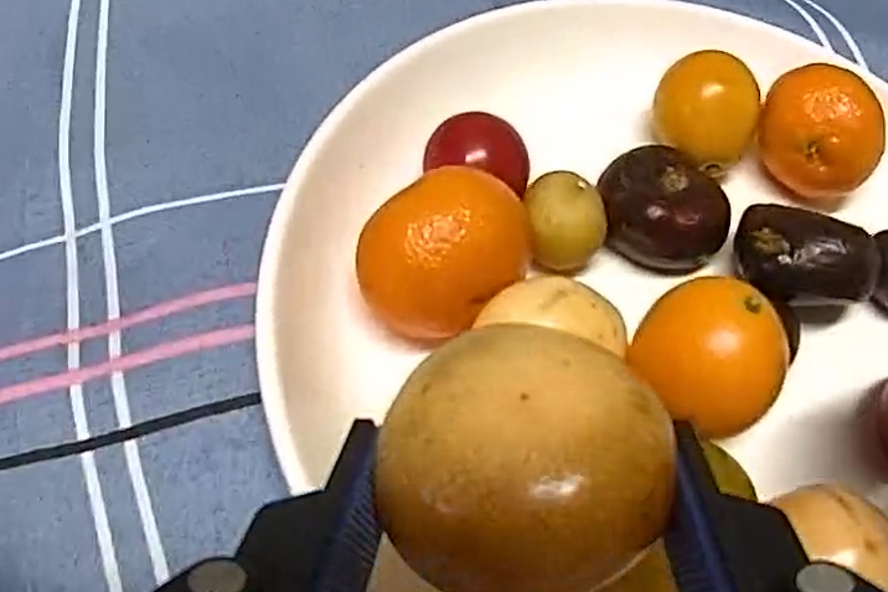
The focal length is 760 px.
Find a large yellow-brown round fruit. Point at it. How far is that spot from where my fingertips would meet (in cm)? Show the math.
Where the fingertips would meet: pixel (516, 441), depth ≈ 13.1 cm
Large yellow-brown round fruit: pixel (528, 459), depth ≈ 9.7 cm
Forward = object depth − fingertip depth = 9.7 − 13.1 = -3.4 cm
Right of the fingertips ≈ 0.2 cm
Down from the fingertips ≈ -0.6 cm
Total distance = √(forward² + right² + down²) = √((-3.4)² + 0.2² + (-0.6)²) = 3.5 cm
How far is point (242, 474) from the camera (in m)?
0.174
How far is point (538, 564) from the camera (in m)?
0.095
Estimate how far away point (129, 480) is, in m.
0.169
